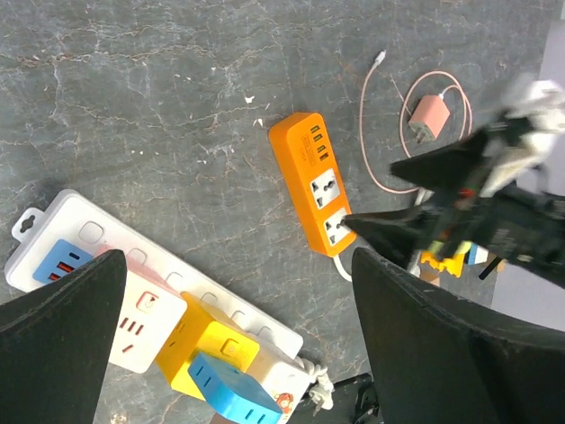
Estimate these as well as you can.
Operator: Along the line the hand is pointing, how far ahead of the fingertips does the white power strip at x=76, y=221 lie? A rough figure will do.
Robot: about 4 in
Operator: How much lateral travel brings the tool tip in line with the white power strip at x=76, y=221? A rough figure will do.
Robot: left: 5 in
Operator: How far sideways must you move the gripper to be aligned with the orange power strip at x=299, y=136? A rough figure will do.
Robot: right: 2 in
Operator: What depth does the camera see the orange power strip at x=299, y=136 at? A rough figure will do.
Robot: about 15 in
